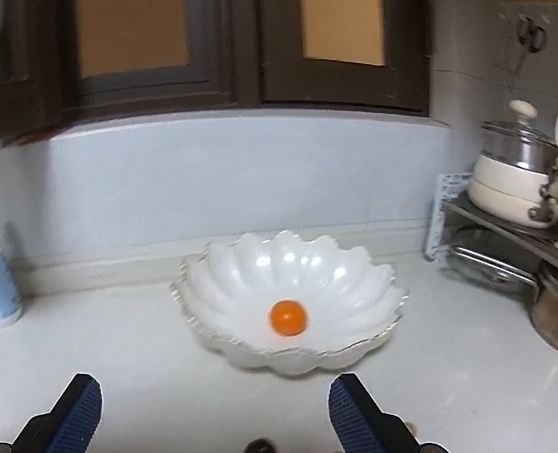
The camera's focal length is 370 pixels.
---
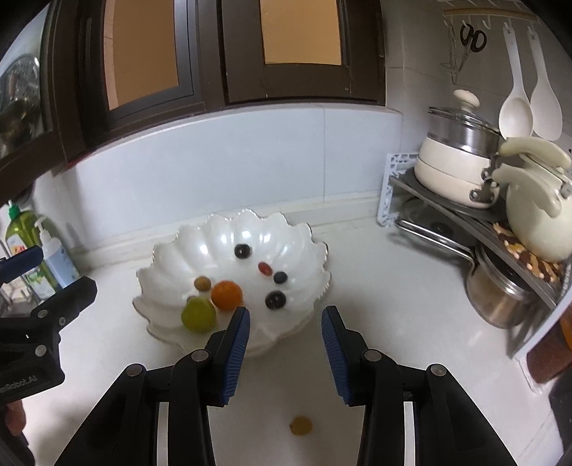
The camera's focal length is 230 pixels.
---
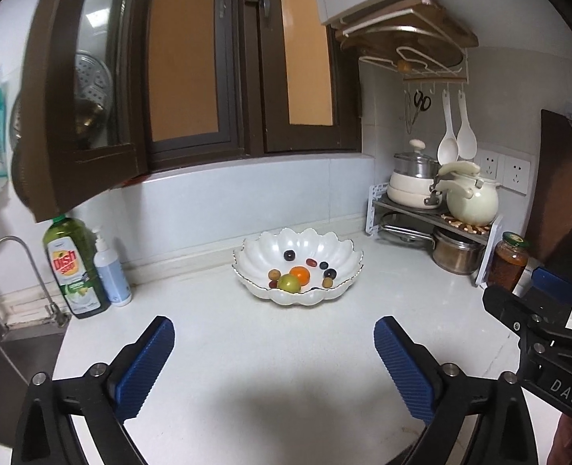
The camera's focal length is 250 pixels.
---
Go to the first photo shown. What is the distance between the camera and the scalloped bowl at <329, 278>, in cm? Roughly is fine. 53
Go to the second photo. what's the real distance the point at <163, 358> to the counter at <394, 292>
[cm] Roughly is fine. 36
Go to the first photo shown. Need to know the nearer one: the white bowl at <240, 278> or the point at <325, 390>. point at <325, 390>
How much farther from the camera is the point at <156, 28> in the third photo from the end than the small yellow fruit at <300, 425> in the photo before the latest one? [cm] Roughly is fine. 40
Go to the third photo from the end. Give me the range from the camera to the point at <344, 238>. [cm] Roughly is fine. 64
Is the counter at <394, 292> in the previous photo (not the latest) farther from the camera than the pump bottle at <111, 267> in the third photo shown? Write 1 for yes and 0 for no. 0
